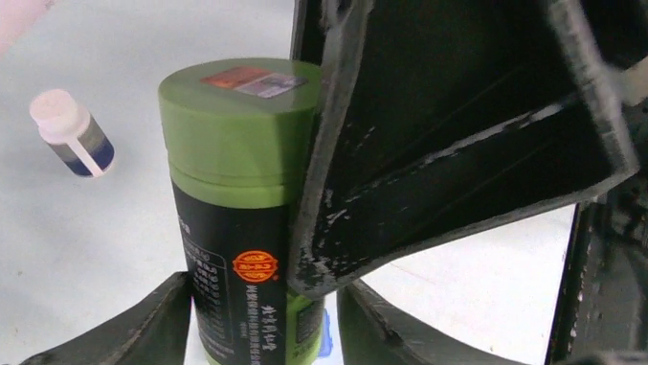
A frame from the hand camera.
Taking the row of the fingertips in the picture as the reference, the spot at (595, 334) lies below it.
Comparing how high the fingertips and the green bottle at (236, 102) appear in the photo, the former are lower.
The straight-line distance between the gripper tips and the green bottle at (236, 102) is 7.3 cm.
